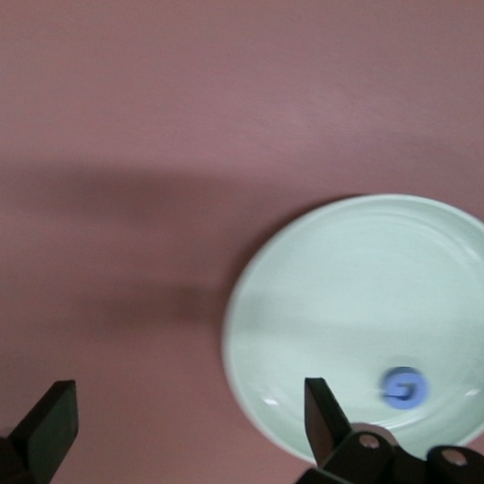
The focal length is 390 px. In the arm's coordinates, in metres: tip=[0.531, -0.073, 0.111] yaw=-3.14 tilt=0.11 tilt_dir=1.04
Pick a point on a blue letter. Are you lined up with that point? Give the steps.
Blue letter: pixel (404, 388)
Going straight down, the gripper lands at: (208, 293)
Offset right in the picture ≈ 0.140 m
Offset up in the picture ≈ -0.067 m
Picture right, in the arm's axes = (cos(yaw), sin(yaw)) = (cos(-3.14), sin(-3.14)) = (-1.000, -0.002)
Picture up, in the arm's axes = (-sin(yaw), cos(yaw)) = (0.002, -1.000)
Move = offset right · picture right + offset up · picture up = 0.140 · (-1.000, -0.002) + (-0.067) · (0.002, -1.000) = (-0.140, 0.067) m
Target = tip + move = (0.531, -0.073) + (-0.140, 0.067) = (0.391, -0.006) m
Length of the move = √((-0.140)² + 0.067²) = 0.155 m
Lined up (within 0.02 m)? 0.155 ≥ 0.02, so no
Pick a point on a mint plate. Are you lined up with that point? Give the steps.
Mint plate: pixel (375, 261)
Going straight down, the gripper lands at: (208, 293)
Offset right in the picture ≈ 0.114 m
Offset up in the picture ≈ 0.025 m
Picture right, in the arm's axes = (cos(yaw), sin(yaw)) = (cos(-3.14), sin(-3.14)) = (-1.000, -0.002)
Picture up, in the arm's axes = (-sin(yaw), cos(yaw)) = (0.002, -1.000)
Move = offset right · picture right + offset up · picture up = 0.114 · (-1.000, -0.002) + 0.025 · (0.002, -1.000) = (-0.114, -0.025) m
Target = tip + move = (0.531, -0.073) + (-0.114, -0.025) = (0.417, -0.098) m
Length of the move = √((-0.114)² + (-0.025)²) = 0.117 m
Lined up (within 0.02 m)? 0.117 ≥ 0.02, so no
